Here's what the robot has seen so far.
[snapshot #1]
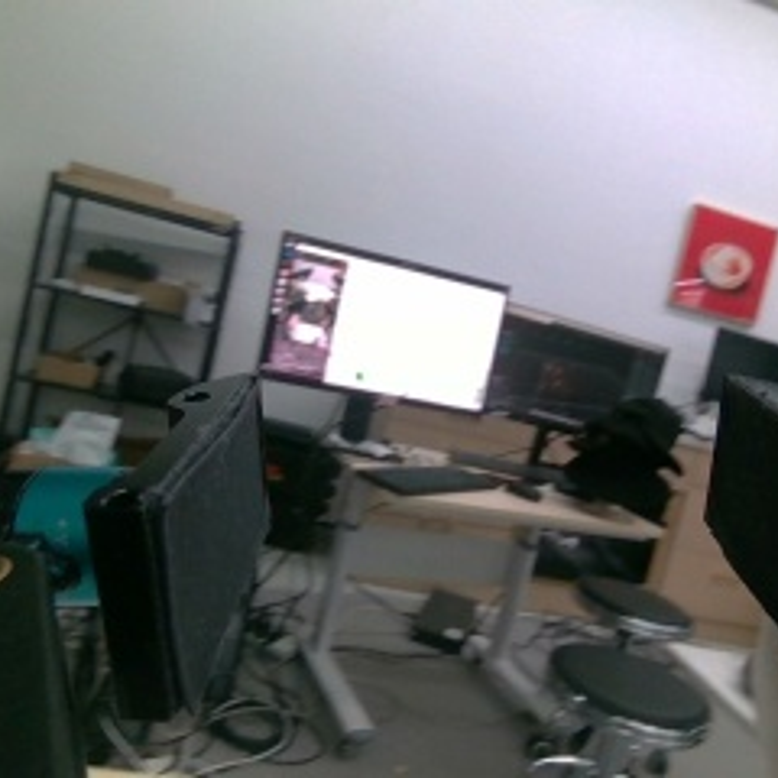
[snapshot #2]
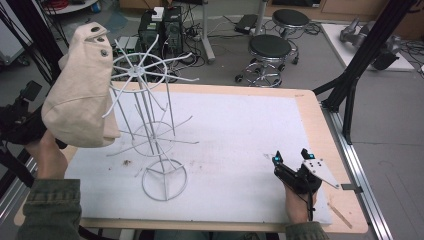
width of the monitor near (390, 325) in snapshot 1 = 34 centimeters.
